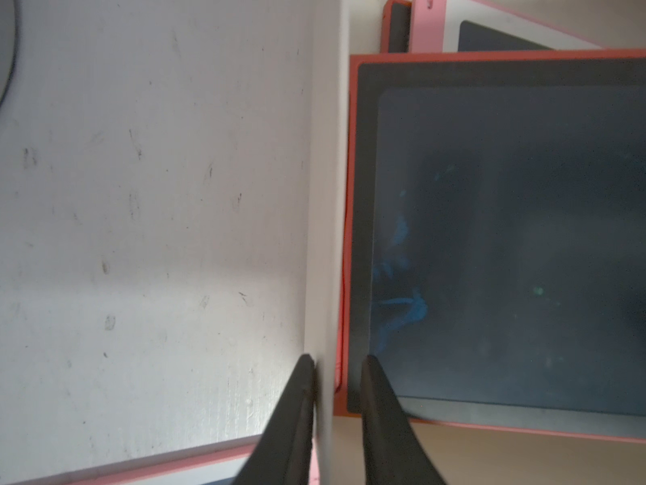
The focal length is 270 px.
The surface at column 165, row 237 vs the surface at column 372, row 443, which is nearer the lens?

surface at column 372, row 443

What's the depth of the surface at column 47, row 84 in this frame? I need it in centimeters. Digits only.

11.2

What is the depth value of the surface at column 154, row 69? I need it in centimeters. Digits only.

12.3

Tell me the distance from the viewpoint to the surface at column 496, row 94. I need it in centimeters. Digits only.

11.8

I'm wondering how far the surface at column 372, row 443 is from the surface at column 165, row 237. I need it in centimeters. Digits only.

11.6

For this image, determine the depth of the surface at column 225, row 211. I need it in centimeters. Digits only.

13.2

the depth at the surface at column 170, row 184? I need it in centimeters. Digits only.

12.5

